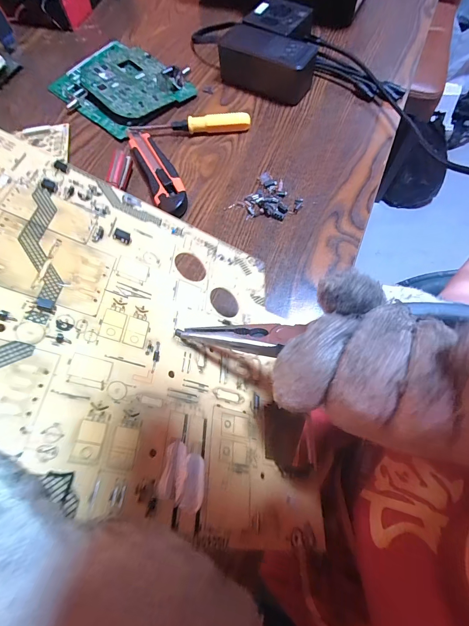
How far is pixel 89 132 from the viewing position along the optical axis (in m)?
0.440

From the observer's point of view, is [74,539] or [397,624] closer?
[74,539]

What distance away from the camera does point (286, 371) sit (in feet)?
0.454

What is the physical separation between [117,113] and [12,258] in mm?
379

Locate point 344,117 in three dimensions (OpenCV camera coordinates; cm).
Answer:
(15.0, -26.6, 42.7)

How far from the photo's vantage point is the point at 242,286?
0.241 meters

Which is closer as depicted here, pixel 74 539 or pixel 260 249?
pixel 74 539

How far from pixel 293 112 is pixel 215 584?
0.496 metres

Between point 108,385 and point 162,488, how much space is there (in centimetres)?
5.3

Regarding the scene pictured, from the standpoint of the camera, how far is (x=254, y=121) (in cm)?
43.1

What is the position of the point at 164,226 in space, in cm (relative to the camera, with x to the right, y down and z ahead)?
(-5.0, -6.1, 22.3)

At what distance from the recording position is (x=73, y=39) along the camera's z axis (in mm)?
522

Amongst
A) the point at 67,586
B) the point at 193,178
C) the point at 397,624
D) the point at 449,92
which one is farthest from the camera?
the point at 449,92

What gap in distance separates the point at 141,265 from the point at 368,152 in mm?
354

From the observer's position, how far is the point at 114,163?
38.1cm

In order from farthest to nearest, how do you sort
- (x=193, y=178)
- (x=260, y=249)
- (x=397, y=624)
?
(x=193, y=178) → (x=260, y=249) → (x=397, y=624)

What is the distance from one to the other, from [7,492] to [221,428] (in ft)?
0.325

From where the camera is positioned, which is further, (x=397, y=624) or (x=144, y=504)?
(x=397, y=624)

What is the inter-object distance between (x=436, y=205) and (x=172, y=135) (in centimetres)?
115.8

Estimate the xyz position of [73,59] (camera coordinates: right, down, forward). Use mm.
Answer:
(-265, -417, 517)

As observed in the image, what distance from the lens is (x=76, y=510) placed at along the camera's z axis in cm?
12.0

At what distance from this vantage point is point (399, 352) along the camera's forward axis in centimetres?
12.1

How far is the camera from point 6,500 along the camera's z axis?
0.308 feet
